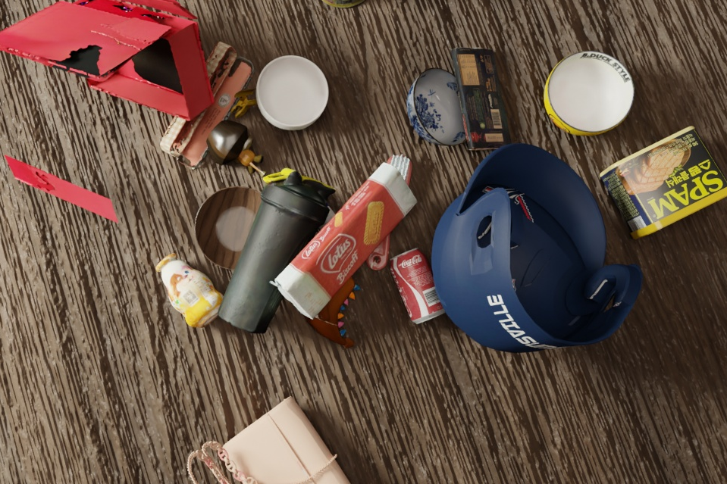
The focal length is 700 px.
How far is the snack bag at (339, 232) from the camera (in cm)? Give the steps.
Opposite edges: (405, 178), (290, 302)
Actual size across the view: about 22.5 cm
Size in pixels = sqrt((405 - 290)^2 + (302 - 178)^2) = 169 px
Distance = focal length * actual size / size in pixels = 700 * 22.5 / 169 = 93.2 cm
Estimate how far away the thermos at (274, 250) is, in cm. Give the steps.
Opposite edges: (305, 178), (236, 327)
Actual size across the view: about 22.2 cm
Size in pixels = sqrt((305 - 236)^2 + (327 - 178)^2) = 164 px
Distance = focal length * actual size / size in pixels = 700 * 22.2 / 164 = 94.8 cm
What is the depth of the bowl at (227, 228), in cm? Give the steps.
Opposite edges: (246, 187), (215, 264)
Actual size across the view: about 12.0 cm
Size in pixels = sqrt((246 - 215)^2 + (264 - 187)^2) = 83 px
Distance = focal length * actual size / size in pixels = 700 * 12.0 / 83 = 101.2 cm
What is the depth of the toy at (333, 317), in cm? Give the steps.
Opposite edges: (315, 331), (359, 288)
Actual size across the view: about 8.6 cm
Size in pixels = sqrt((359 - 315)^2 + (331 - 288)^2) = 62 px
Distance = focal length * actual size / size in pixels = 700 * 8.6 / 62 = 97.1 cm
